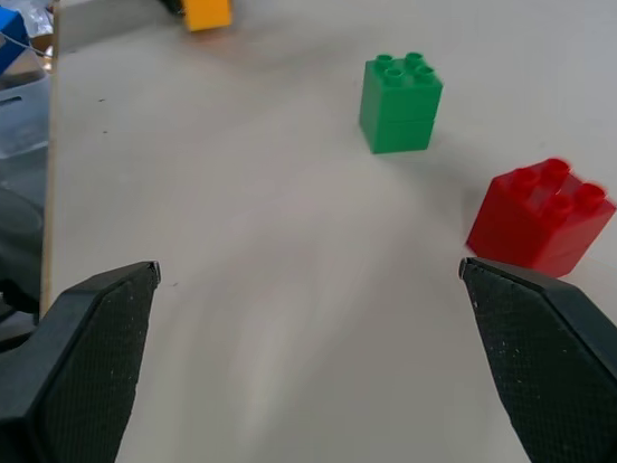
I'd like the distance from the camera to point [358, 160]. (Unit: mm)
Point [358, 160] sits 228 mm from the camera.
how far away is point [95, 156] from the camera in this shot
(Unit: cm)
The camera is separated from point [95, 156] by 23.3 cm.
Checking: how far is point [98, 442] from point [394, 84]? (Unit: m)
The estimated distance from point [394, 84] to point [98, 442] is 0.193 m.
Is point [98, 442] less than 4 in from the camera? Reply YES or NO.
YES
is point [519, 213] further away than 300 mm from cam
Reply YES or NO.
NO
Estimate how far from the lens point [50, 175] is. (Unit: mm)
The range from the camera to point [50, 175] is 222 mm.
